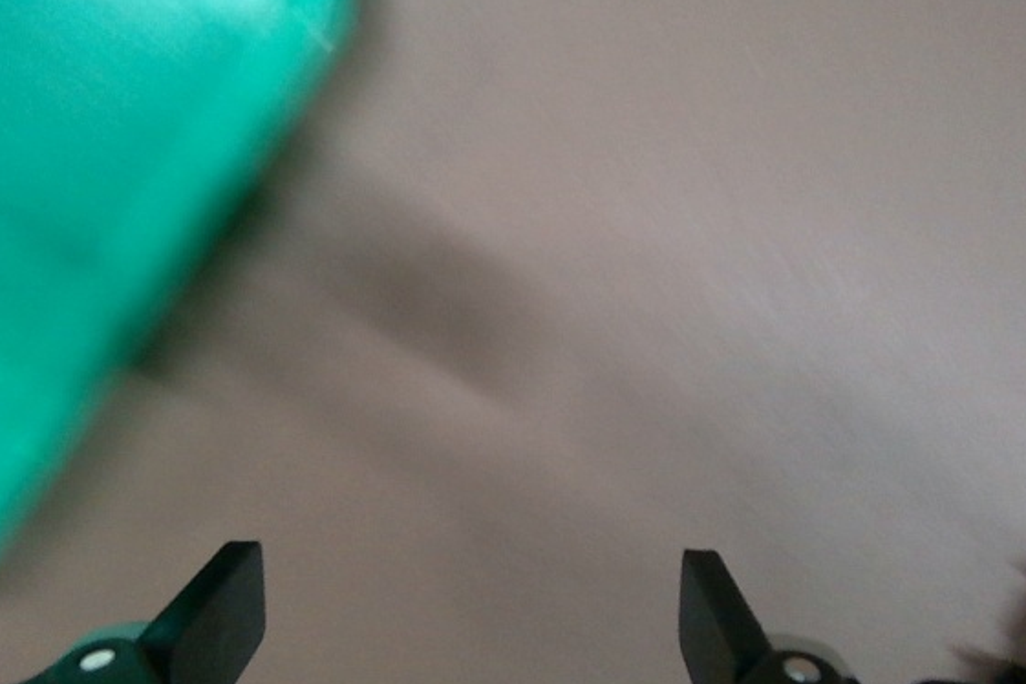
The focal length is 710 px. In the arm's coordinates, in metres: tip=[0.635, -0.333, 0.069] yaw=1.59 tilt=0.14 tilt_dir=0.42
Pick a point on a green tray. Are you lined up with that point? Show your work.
Green tray: at (132, 30)
Where the gripper would land: (474, 464)
Gap right in the picture ≈ -0.089 m
Gap up in the picture ≈ 0.135 m
Picture right, in the arm's axes = (cos(yaw), sin(yaw)) = (cos(1.59), sin(1.59)) = (-0.019, 1.000)
Picture up, in the arm's axes = (-sin(yaw), cos(yaw)) = (-1.000, -0.019)
Move = gap right × picture right + gap up × picture up = -0.089 × (-0.019, 1.000) + 0.135 × (-1.000, -0.019) = (-0.133, -0.092) m
New position = tip + move = (0.635, -0.333) + (-0.133, -0.092) = (0.502, -0.425) m
Distance to move = √((-0.133)² + (-0.092)²) = 0.162 m
Lined up (within 0.02 m)? 0.162 ≥ 0.02, so no
